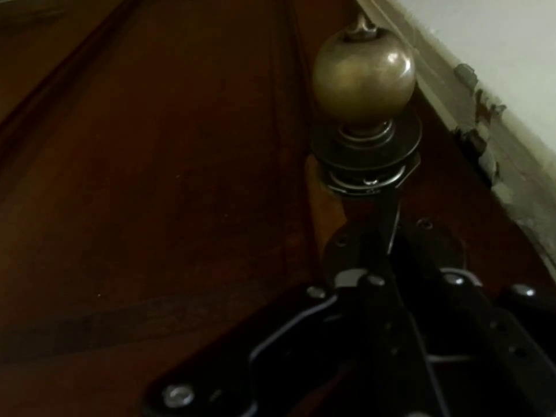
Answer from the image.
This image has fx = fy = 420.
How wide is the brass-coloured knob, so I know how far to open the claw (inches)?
2.0 in
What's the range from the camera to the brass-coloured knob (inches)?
8.0 in
